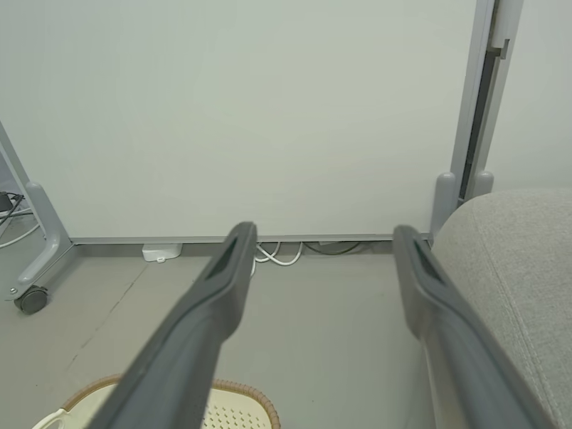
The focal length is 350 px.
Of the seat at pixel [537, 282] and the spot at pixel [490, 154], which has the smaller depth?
The seat at pixel [537, 282].
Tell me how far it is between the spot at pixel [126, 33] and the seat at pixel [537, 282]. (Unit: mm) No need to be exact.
About 751 millimetres.
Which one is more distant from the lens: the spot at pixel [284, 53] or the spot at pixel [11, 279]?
The spot at pixel [11, 279].
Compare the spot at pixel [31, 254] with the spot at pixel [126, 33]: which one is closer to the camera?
The spot at pixel [126, 33].
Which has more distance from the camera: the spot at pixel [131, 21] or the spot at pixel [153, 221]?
The spot at pixel [153, 221].
